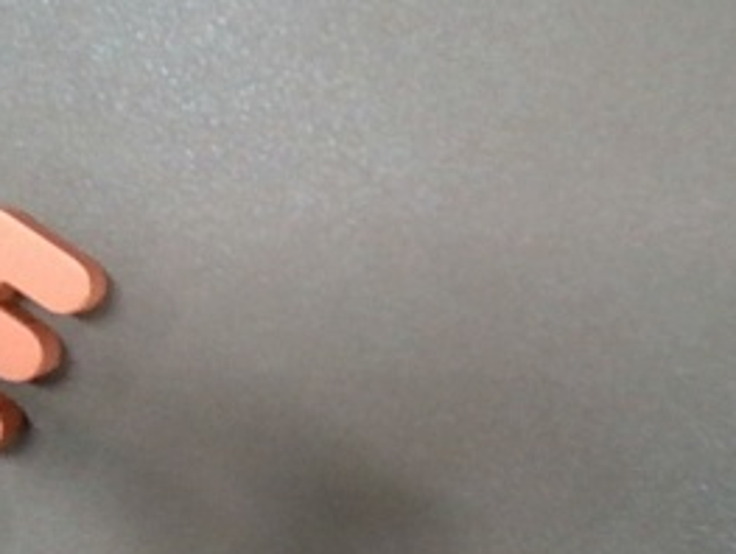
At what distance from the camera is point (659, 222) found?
14.8 centimetres

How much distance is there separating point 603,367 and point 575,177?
0.026 m

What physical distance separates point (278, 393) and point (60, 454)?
33mm

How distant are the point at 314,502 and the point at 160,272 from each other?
3.9 cm

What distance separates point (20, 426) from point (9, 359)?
1.2 centimetres

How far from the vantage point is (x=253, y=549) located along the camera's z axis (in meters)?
0.151

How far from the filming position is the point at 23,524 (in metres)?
0.151

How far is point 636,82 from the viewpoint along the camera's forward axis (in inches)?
5.82

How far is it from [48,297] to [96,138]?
2.3cm

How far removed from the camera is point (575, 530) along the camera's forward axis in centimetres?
15.0

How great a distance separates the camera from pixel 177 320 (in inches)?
5.89

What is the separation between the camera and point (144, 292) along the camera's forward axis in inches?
5.89

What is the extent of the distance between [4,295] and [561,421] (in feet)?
0.256

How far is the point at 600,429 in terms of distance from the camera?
0.150 metres

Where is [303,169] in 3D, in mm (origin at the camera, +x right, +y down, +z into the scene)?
(-9, -14, 149)

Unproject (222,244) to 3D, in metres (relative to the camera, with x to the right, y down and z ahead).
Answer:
(-0.020, -0.004, 0.149)

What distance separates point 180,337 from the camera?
150 mm

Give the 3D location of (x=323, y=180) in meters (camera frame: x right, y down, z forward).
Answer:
(-0.006, -0.013, 0.149)
